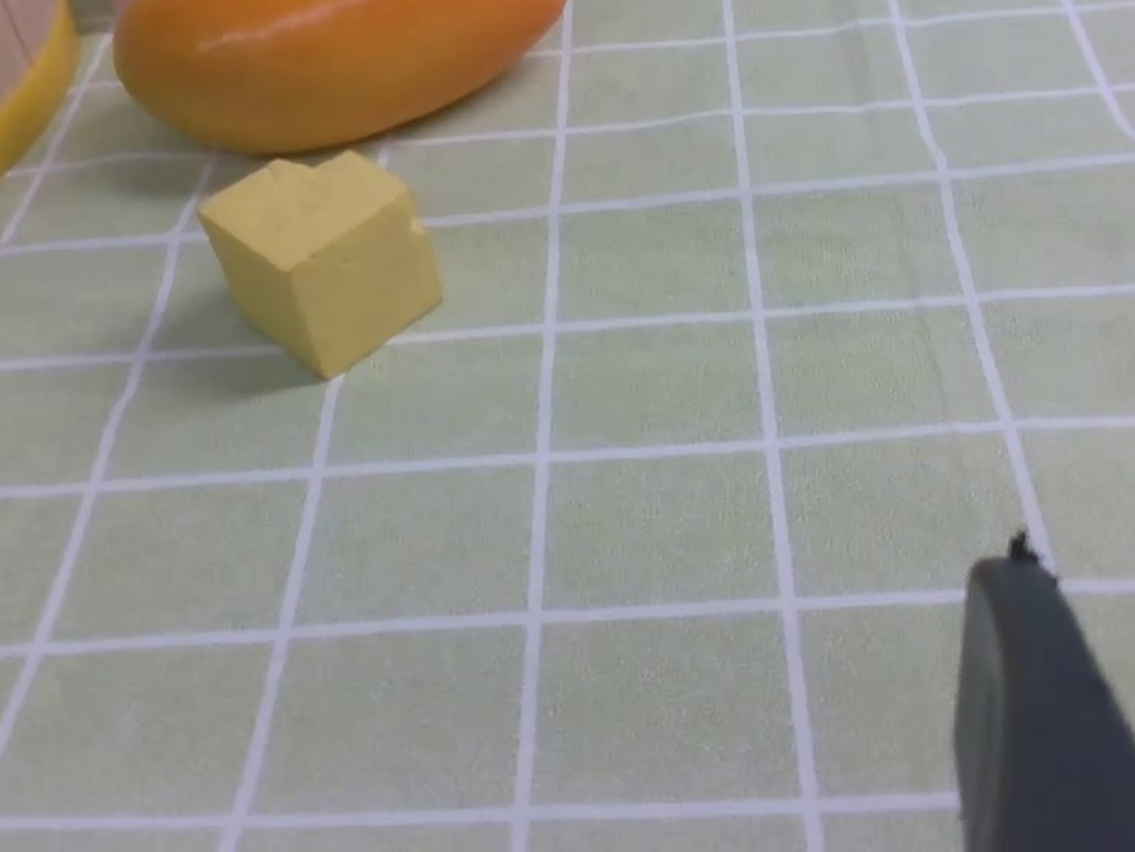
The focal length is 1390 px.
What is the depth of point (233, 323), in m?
0.339
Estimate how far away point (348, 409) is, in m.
0.313
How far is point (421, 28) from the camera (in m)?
0.366
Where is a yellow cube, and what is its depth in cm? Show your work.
Location: (315, 227)
Edge pixels: (273, 161), (381, 345)
Span in pixels = √((381 − 273)² + (345 − 161)²) = 213 px
Actual span ≈ 5.0 cm
Distance from the camera = focal length × actual span ÷ span in pixels = 1390 × 5.0 ÷ 213 = 32.6 cm
